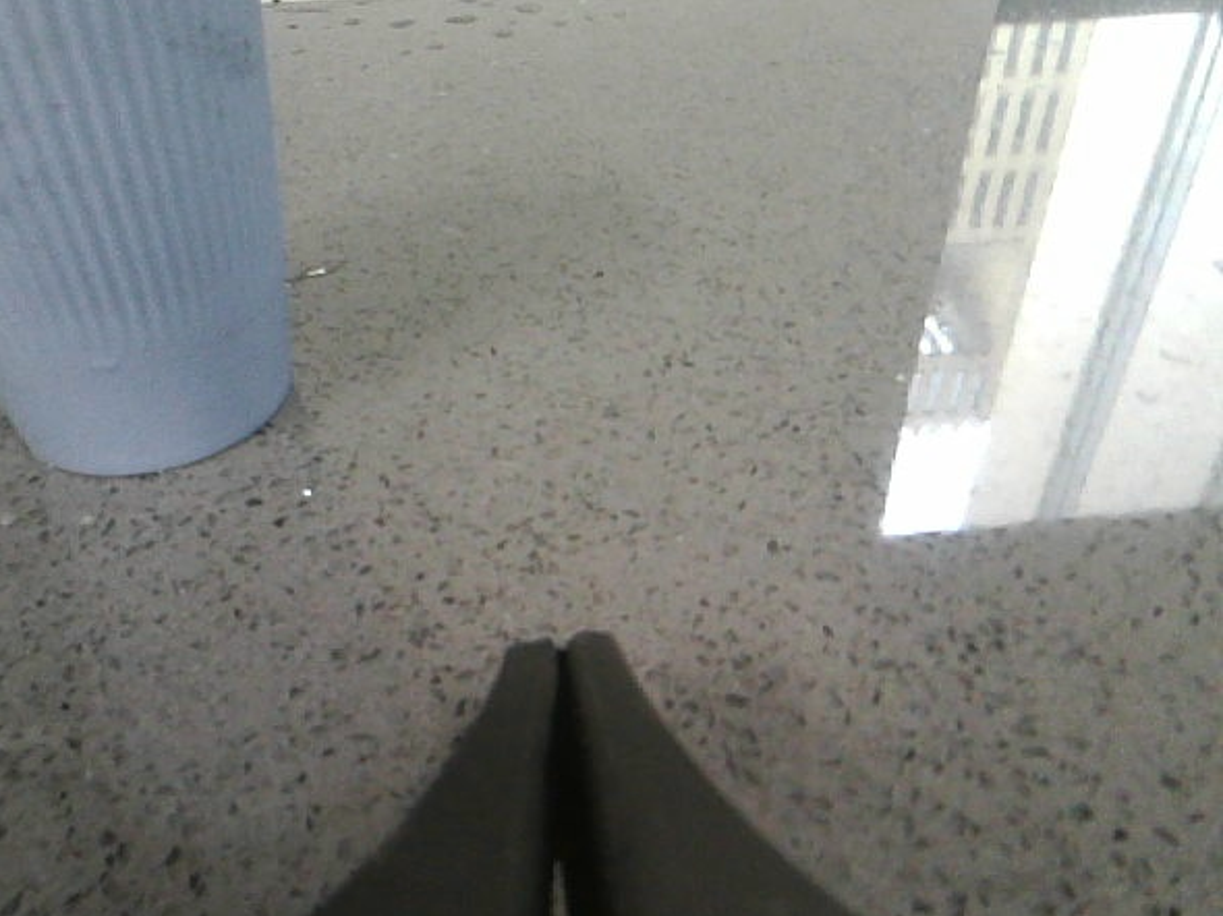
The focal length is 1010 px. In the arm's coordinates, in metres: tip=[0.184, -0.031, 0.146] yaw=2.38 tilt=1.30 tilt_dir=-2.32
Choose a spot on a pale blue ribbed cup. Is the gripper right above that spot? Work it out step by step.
Pale blue ribbed cup: at (92, 220)
Spot straight below the gripper: (588, 868)
Error right in the picture ~ -0.074 m
Error up in the picture ~ 0.080 m
Picture right, in the arm's axes = (cos(yaw), sin(yaw)) = (cos(2.38), sin(2.38)) = (-0.724, 0.690)
Picture up, in the arm's axes = (-sin(yaw), cos(yaw)) = (-0.690, -0.724)
Move = error right * picture right + error up * picture up = -0.074 * (-0.724, 0.690) + 0.080 * (-0.690, -0.724) = (-0.002, -0.109) m
Target = tip + move = (0.184, -0.031) + (-0.002, -0.109) = (0.182, -0.140) m
Length of the move = sqrt((-0.002)**2 + (-0.109)**2) = 0.109 m
Lined up (within 0.02 m)? 0.109 >= 0.02, so no
